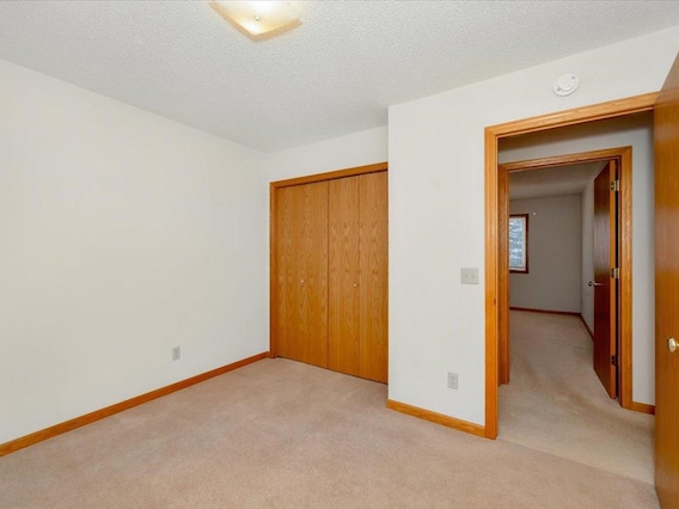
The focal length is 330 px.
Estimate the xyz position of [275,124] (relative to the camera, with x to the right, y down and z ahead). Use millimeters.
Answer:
(-584, -1183, 2984)

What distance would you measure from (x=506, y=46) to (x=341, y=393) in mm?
2759

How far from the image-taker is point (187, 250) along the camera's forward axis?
3.04 m

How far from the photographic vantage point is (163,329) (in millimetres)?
2857

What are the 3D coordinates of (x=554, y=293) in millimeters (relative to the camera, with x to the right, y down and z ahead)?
(4333, 785, 6591)

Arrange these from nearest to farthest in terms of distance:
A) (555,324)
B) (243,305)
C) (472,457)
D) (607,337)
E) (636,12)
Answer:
1. (636,12)
2. (472,457)
3. (607,337)
4. (243,305)
5. (555,324)

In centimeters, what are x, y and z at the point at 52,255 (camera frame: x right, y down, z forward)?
(-194, 0, 221)

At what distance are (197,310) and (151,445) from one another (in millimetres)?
1249

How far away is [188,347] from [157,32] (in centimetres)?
247

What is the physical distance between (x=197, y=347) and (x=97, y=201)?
152cm

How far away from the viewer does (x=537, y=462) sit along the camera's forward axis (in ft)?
6.24

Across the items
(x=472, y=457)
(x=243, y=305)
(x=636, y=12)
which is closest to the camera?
(x=636, y=12)

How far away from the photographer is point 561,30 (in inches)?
67.0

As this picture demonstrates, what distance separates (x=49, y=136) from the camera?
220 centimetres

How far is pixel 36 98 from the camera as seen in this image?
7.01 ft

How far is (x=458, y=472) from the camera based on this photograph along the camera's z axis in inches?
72.0

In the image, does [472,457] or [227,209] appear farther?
[227,209]

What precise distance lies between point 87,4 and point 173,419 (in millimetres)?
2554

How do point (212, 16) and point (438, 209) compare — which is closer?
point (212, 16)

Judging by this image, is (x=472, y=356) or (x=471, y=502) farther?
(x=472, y=356)

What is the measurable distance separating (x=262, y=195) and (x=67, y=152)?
6.05 feet

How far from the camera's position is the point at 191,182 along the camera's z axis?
3.08 metres

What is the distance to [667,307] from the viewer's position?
1.44 meters
